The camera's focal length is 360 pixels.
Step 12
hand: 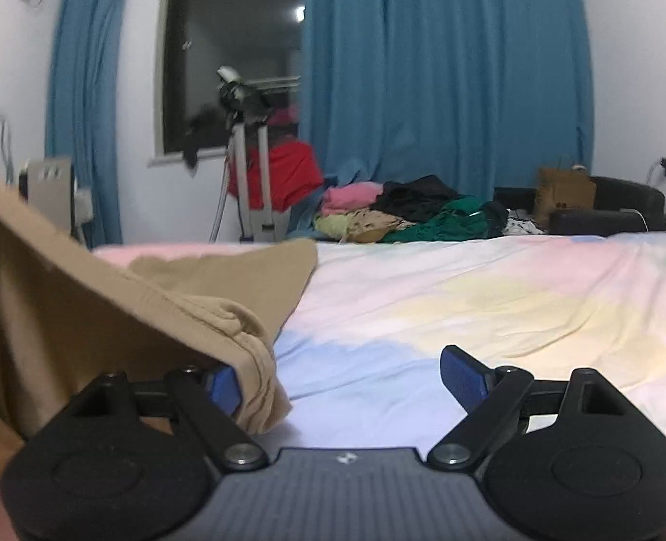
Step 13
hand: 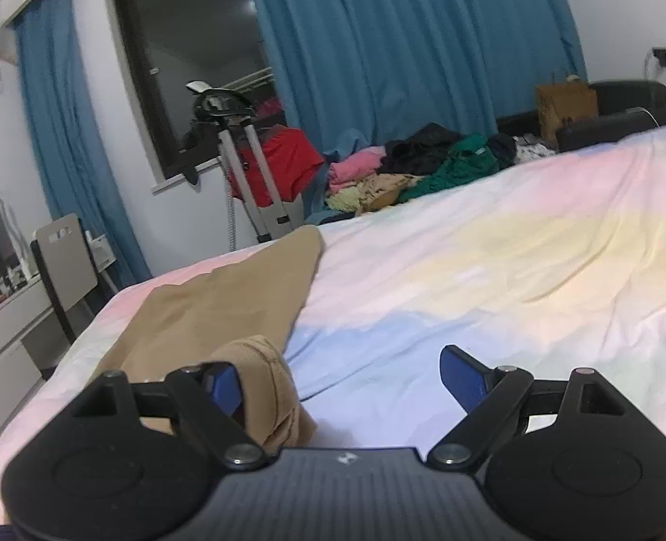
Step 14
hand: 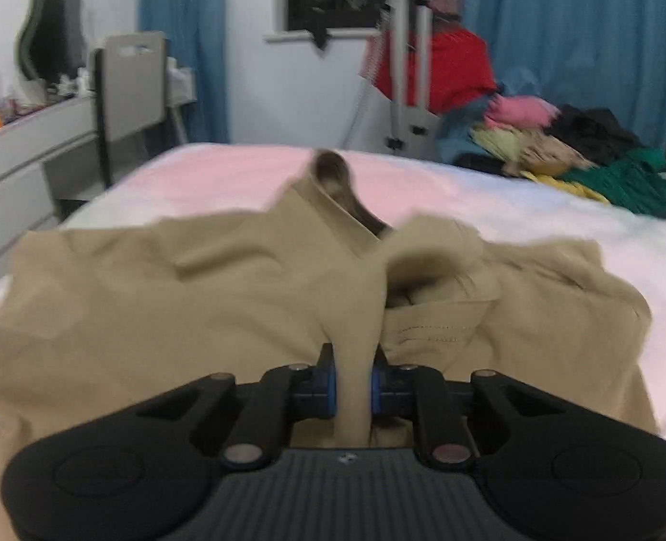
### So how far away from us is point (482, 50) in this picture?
0.84 metres

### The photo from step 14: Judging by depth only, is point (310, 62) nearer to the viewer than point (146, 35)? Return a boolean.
false

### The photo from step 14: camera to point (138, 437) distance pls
0.06 metres

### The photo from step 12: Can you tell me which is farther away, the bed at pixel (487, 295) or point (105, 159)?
point (105, 159)

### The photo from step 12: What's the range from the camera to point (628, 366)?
0.27 metres

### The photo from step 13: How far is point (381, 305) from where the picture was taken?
0.37 metres

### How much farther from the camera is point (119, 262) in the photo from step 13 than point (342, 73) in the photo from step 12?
0.37 metres

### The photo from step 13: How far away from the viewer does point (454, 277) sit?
0.37 metres

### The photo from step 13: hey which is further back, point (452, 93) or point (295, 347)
point (452, 93)

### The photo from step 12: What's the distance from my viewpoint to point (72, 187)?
1.26 metres

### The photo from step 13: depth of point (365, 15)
1.27 metres

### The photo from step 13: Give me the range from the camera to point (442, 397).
0.23 metres

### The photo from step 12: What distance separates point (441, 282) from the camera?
0.48 metres

